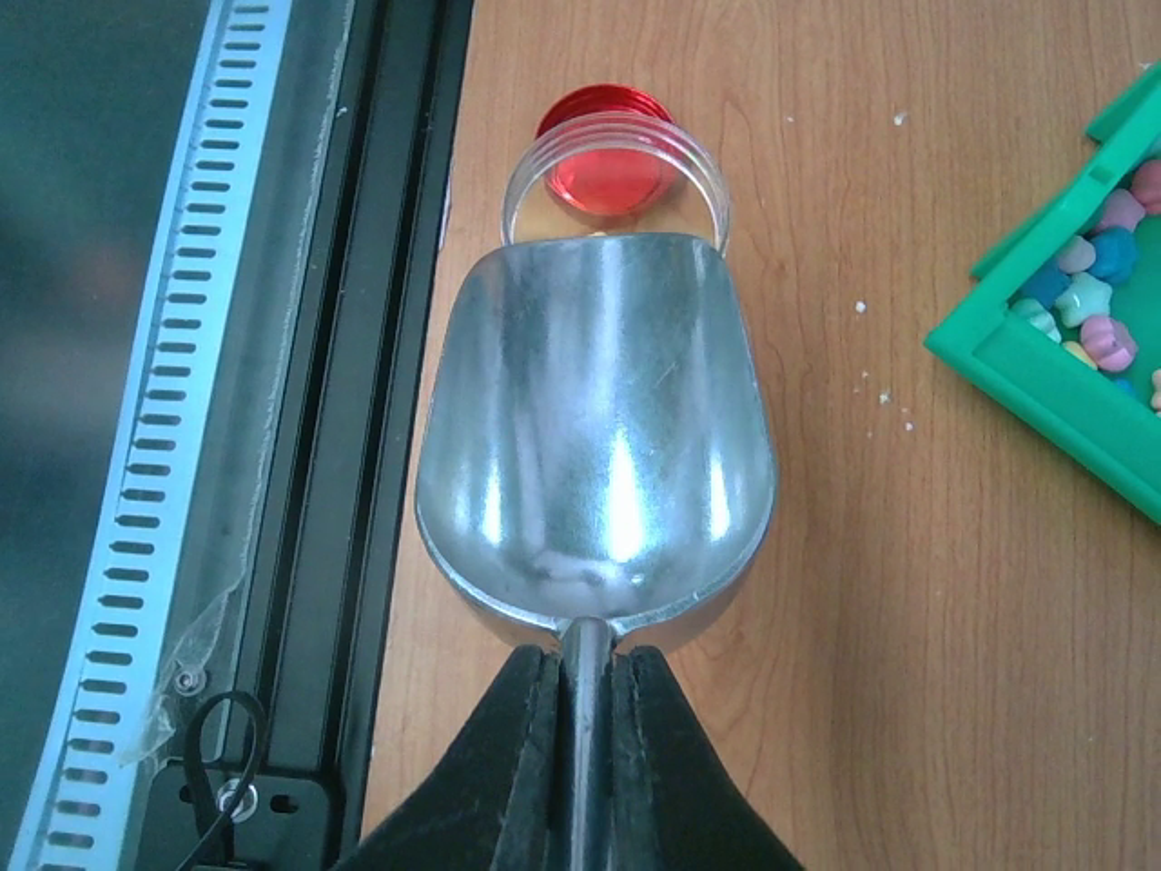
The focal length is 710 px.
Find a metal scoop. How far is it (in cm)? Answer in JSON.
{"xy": [594, 490], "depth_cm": 11.3}
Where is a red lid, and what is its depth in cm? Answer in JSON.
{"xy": [594, 173], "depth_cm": 19.5}
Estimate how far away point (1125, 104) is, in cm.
30.0
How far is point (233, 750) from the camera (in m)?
0.275
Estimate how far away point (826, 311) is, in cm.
30.7
